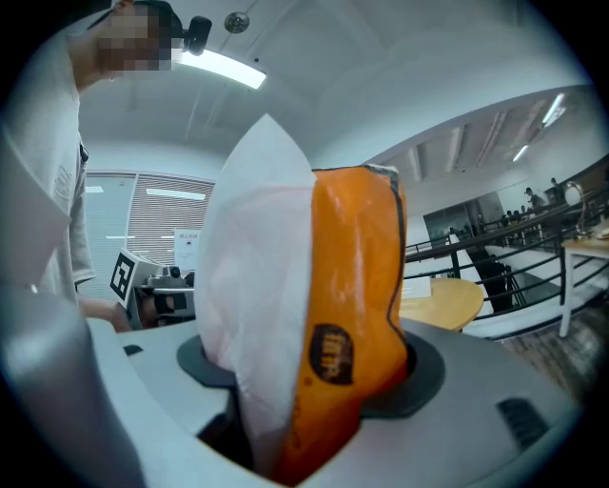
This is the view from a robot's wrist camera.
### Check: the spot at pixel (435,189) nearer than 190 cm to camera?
No.

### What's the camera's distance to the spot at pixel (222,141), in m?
1.765

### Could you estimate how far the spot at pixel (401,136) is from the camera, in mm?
1101

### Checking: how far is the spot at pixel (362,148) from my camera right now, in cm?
143.7

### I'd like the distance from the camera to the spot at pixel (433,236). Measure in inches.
179.6

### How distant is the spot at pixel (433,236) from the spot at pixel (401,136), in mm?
5432

